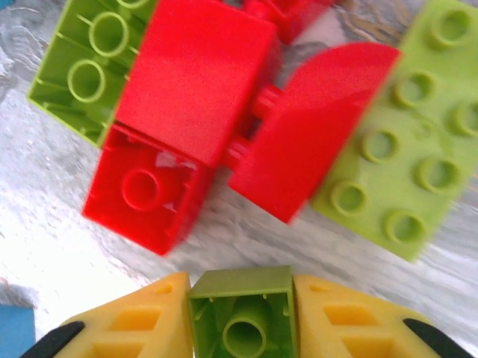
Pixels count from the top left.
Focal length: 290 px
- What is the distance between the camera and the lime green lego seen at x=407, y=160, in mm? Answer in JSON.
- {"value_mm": 77}
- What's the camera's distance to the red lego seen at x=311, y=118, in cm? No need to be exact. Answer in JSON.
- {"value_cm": 7}
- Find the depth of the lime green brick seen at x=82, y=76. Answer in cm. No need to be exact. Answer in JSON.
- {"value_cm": 9}
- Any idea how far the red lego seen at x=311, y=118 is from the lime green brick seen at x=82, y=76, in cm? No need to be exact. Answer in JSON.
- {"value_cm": 7}
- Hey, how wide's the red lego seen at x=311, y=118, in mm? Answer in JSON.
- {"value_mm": 24}
